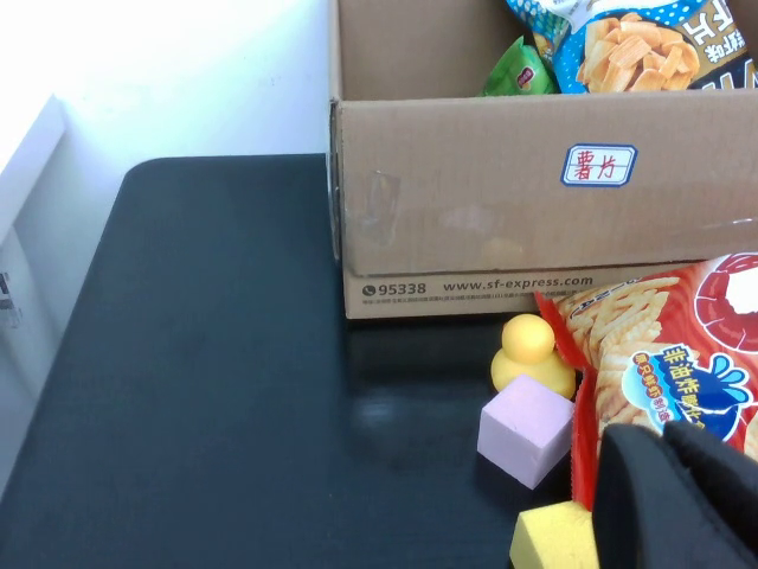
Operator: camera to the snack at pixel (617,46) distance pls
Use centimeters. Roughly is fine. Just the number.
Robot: 46
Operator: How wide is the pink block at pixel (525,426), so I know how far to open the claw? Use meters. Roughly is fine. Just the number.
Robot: 0.05
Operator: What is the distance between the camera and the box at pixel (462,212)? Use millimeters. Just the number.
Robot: 411
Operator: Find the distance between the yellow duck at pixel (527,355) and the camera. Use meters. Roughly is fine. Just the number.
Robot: 0.41
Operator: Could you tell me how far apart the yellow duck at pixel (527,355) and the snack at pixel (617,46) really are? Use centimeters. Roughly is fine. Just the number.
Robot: 21
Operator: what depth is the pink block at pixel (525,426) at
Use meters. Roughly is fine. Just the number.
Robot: 0.36
